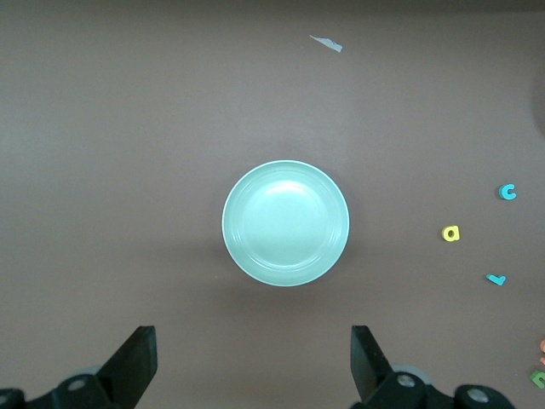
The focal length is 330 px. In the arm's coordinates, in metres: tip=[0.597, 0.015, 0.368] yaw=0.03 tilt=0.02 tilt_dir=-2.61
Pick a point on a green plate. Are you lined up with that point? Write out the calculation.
Green plate: at (286, 223)
Going straight down, the gripper lands at: (274, 223)
Error right in the image ~ 0.020 m
Error up in the image ~ 0.000 m
Image right, in the arm's axes = (cos(yaw), sin(yaw)) = (cos(0.03), sin(0.03)) = (1.000, 0.030)
Image up, in the arm's axes = (-sin(yaw), cos(yaw)) = (-0.030, 1.000)
Move = error right * image right + error up * image up = 0.020 * (1.000, 0.030) + 0.000 * (-0.030, 1.000) = (0.020, 0.001) m
Target = tip + move = (0.597, 0.015) + (0.020, 0.001) = (0.617, 0.016) m
Length of the move = sqrt(0.020**2 + 0.001**2) = 0.02002 m
Lined up (within 0.02 m)? 0.02002 >= 0.02, so no
